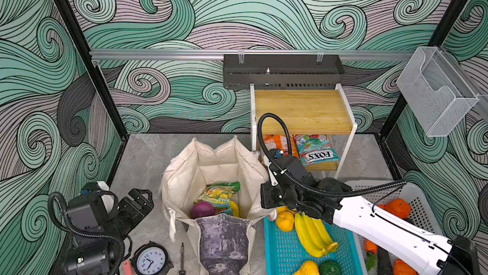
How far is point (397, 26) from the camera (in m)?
0.911
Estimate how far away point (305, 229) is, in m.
0.911
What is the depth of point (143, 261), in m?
0.848
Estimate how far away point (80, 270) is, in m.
0.457
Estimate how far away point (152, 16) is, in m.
0.877
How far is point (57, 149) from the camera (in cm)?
84.2
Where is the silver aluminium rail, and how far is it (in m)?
(395, 55), 0.965 m
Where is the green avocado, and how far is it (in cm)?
(330, 272), 79.8 cm
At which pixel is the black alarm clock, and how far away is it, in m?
(150, 261), 0.847 m
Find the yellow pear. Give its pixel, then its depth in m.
(308, 272), 0.793 m
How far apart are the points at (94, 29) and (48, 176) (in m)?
0.503
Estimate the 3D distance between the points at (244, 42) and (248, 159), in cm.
43.9
